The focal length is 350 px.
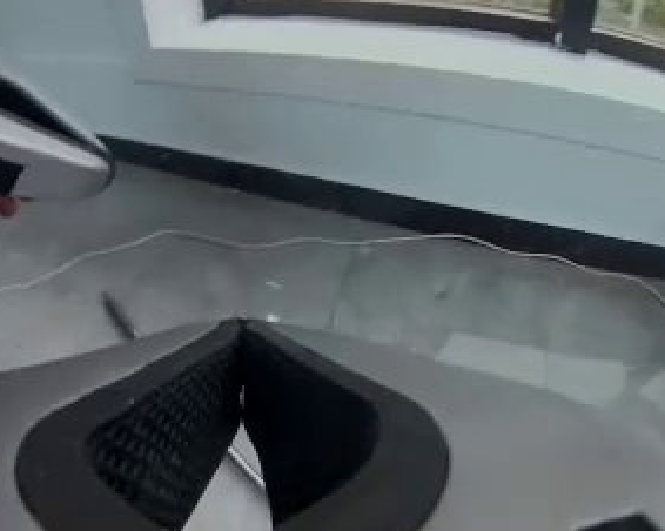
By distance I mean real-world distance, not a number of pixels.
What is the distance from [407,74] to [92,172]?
0.576m

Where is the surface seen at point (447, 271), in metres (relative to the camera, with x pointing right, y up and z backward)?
(0.241, -0.018, -0.774)

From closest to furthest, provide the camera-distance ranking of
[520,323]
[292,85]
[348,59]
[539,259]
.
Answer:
[348,59] < [292,85] < [520,323] < [539,259]

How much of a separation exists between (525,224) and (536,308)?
174mm

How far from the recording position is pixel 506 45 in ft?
2.187

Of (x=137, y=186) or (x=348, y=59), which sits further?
(x=137, y=186)

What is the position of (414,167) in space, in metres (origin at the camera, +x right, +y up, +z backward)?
(0.173, 0.191, -0.719)

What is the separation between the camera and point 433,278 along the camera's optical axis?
76.0cm

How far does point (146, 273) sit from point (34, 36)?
80.2 centimetres

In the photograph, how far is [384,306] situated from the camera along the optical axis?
713 mm

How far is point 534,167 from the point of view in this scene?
653 mm

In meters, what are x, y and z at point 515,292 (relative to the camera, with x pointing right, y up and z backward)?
(0.376, -0.068, -0.746)

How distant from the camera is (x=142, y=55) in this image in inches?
25.01

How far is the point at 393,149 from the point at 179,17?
0.614 meters

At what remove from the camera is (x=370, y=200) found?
812 mm

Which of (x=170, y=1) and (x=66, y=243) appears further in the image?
(x=66, y=243)

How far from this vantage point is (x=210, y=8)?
74.3cm

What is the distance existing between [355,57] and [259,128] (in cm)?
27.0

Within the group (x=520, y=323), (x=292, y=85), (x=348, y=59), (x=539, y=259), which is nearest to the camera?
(x=348, y=59)

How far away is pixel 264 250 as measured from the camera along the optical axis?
0.773 m

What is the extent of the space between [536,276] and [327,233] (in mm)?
468

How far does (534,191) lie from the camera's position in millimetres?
691

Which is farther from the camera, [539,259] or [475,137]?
[539,259]
